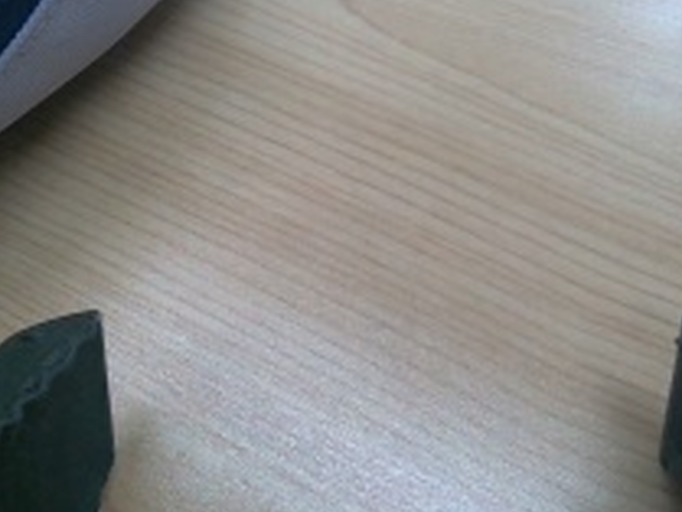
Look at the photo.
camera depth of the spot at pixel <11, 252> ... 119mm
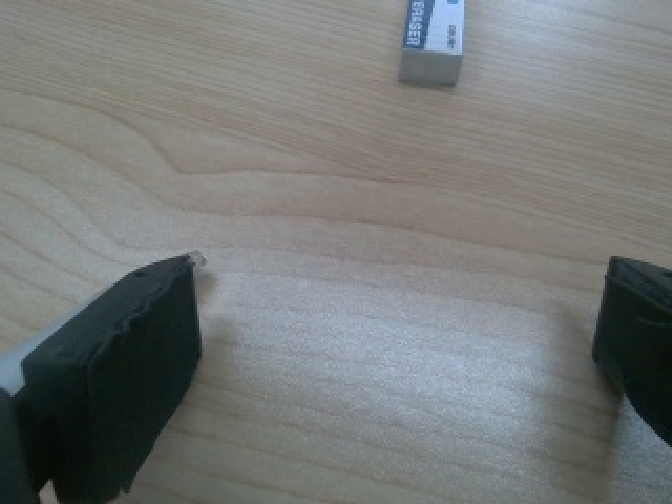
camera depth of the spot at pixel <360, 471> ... 88mm
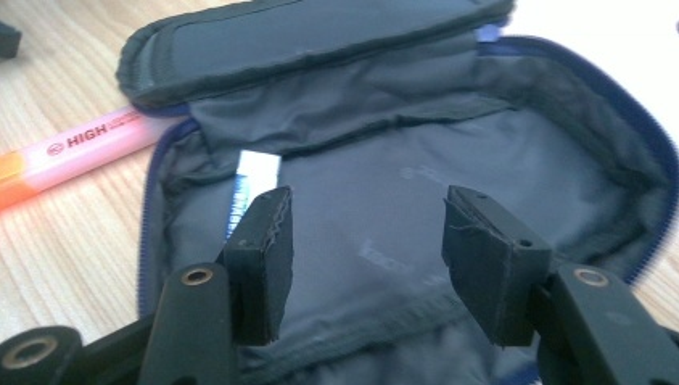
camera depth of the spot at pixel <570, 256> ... 138mm
